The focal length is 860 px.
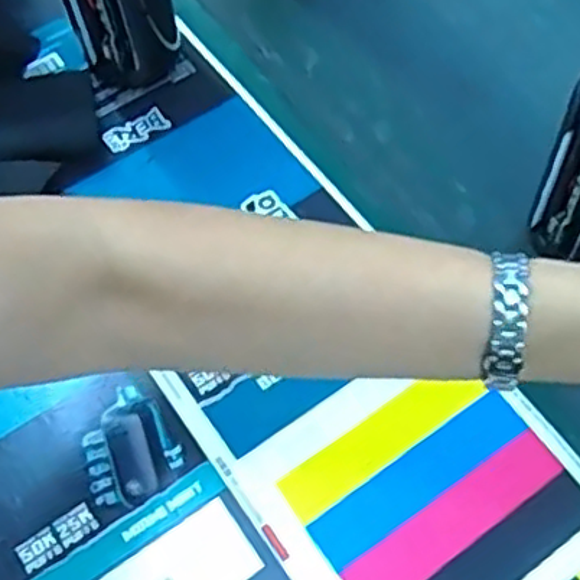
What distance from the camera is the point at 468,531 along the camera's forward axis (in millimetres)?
429

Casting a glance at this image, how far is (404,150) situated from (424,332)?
237mm

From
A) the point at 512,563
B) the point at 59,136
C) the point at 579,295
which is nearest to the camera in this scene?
the point at 579,295

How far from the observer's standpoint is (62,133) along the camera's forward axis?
530 millimetres

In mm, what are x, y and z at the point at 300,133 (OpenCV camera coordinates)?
(7, -102, 549)

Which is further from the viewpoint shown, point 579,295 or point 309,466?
point 309,466

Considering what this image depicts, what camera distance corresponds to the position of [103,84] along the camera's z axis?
0.546 meters

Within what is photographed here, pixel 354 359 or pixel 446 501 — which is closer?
pixel 354 359

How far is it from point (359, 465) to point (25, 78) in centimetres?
31.4

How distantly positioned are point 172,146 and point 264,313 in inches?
9.16

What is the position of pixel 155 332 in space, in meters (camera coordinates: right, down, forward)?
(-0.054, 0.017, 0.344)

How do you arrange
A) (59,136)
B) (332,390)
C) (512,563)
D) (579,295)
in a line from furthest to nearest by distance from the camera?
(59,136) → (332,390) → (512,563) → (579,295)

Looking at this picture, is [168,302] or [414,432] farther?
[414,432]

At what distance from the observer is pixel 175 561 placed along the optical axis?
42.0cm

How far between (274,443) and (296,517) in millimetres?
39

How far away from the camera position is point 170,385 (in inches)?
18.06

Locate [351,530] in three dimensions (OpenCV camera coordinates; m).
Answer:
(0.030, 0.118, 0.428)

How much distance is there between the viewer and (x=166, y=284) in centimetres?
33.2

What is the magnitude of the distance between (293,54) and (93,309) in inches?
12.84

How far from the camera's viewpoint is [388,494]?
0.436m

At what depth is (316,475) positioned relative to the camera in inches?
17.44

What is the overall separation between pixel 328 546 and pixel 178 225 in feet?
0.601

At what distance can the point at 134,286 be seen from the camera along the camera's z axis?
330 millimetres
